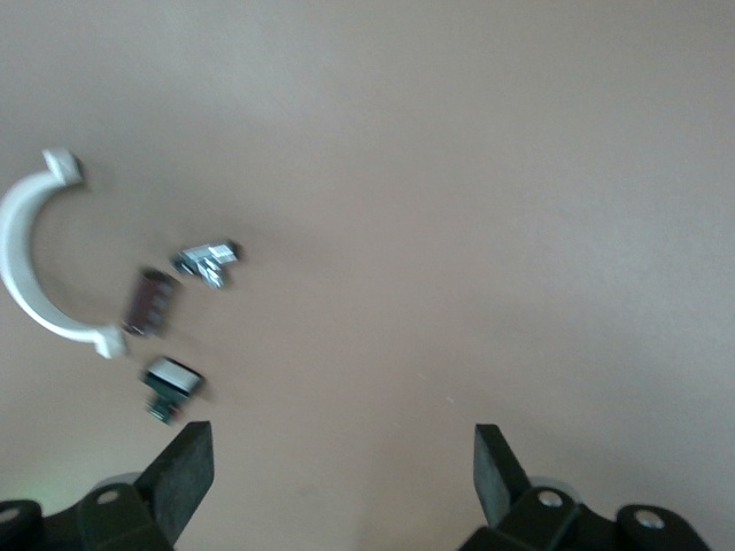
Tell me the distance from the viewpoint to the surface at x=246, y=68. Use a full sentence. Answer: The surface at x=246, y=68 has a depth from the camera of 15.4 inches.
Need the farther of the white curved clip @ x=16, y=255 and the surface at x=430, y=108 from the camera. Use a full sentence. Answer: Between the surface at x=430, y=108 and the white curved clip @ x=16, y=255, the one that lies farther from the camera is the white curved clip @ x=16, y=255.
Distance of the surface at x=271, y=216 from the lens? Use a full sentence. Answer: The range from the camera to the surface at x=271, y=216 is 16.3 inches.
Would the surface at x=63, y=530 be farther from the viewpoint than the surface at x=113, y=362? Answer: no
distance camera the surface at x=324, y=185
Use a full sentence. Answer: The distance between the lens and the surface at x=324, y=185 is 15.9 inches.
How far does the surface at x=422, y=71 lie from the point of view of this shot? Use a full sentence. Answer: The distance between the lens and the surface at x=422, y=71 is 14.8 inches.
